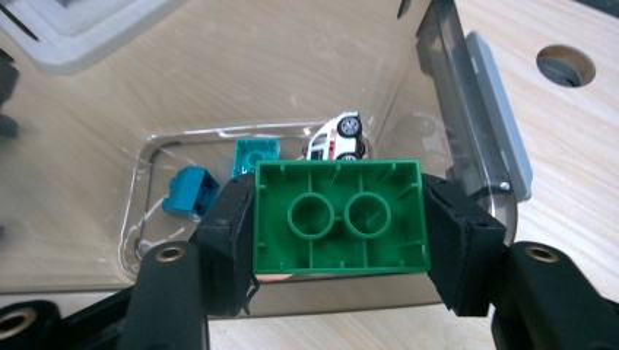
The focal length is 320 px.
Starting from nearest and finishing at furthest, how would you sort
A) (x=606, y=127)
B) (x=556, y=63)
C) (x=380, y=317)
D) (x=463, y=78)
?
(x=463, y=78)
(x=380, y=317)
(x=606, y=127)
(x=556, y=63)

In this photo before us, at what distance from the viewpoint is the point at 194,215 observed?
221mm

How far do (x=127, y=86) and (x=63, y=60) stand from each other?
0.230 feet

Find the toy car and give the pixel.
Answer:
(336, 137)

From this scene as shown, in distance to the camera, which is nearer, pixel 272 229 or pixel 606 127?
pixel 272 229

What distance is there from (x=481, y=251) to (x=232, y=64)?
0.285m

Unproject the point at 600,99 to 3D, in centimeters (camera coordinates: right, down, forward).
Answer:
(25.3, -6.5, 27.4)

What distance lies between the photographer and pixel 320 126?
0.884 ft

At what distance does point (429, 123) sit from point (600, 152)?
20.3cm

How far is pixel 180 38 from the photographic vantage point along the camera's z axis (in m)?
0.318

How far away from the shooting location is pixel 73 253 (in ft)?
0.783

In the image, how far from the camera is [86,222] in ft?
0.812

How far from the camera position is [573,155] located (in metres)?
0.254

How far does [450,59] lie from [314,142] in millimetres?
109

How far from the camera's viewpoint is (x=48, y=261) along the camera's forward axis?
0.777 feet

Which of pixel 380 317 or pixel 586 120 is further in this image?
pixel 586 120

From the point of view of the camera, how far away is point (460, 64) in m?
0.134

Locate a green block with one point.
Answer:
[339, 218]

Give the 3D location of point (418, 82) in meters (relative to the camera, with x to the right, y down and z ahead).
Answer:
(0.058, -0.049, 0.167)

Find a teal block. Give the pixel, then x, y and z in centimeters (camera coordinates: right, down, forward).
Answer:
(191, 191), at (-7.9, 1.2, 21.5)
